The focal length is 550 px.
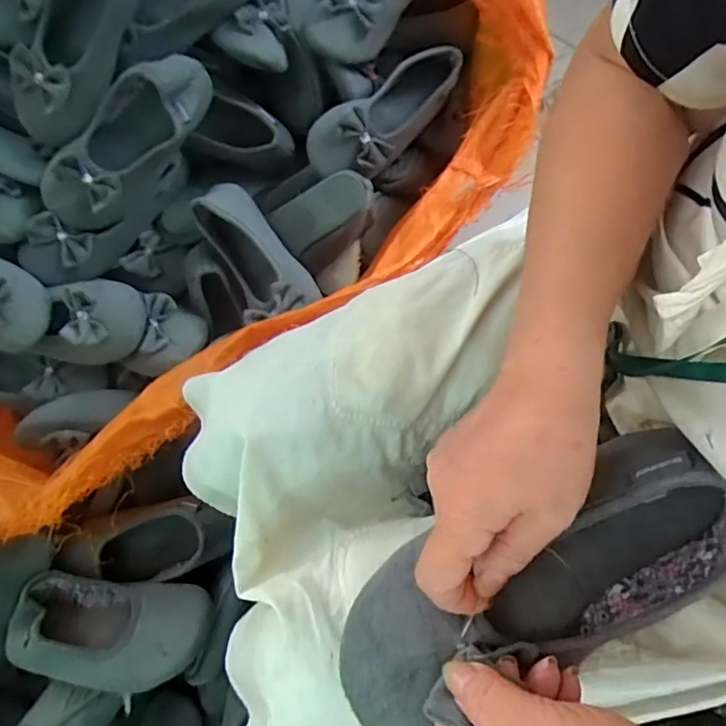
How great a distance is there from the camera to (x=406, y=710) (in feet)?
0.901

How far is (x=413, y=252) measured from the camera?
0.583 m

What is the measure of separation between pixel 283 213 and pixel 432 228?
20.9 centimetres

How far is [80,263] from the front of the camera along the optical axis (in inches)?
27.45

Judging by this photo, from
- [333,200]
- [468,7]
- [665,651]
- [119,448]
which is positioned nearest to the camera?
[665,651]

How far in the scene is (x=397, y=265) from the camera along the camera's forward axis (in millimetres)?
575

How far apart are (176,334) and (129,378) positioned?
103mm

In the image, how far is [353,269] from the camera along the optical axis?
0.733 meters

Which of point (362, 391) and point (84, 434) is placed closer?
point (362, 391)

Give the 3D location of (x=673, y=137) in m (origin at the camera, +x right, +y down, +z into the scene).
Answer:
(0.172, -0.125, 0.304)

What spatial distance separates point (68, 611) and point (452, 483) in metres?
0.550

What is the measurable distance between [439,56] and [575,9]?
0.499m

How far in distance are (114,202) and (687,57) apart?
24.08 inches

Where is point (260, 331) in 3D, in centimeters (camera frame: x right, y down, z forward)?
(-10.6, -3.2, 56.6)

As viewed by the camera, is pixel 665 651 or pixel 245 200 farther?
pixel 245 200

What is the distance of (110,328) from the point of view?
2.202ft

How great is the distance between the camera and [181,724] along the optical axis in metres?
0.565

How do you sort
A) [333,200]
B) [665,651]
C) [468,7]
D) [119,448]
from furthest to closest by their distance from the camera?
[468,7] > [333,200] > [119,448] > [665,651]

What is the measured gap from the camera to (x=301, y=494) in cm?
38.9

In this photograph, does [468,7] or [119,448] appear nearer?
[119,448]

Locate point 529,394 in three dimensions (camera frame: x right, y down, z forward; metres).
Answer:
(0.078, 0.015, 0.258)

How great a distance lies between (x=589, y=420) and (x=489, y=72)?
0.692 meters

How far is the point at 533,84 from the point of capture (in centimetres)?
61.5
